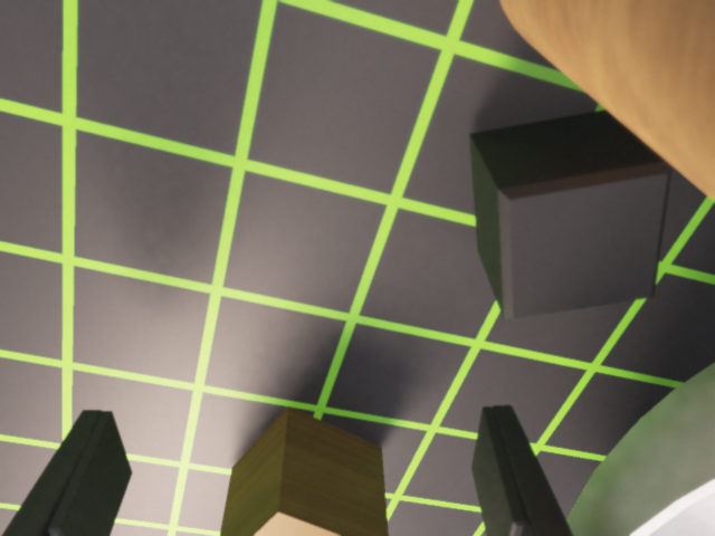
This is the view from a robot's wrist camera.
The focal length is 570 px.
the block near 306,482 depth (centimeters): 14
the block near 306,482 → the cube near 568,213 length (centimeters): 9
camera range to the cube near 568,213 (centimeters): 10
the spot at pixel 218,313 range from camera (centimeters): 14
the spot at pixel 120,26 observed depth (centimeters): 10
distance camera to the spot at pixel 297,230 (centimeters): 13
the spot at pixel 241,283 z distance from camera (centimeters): 14
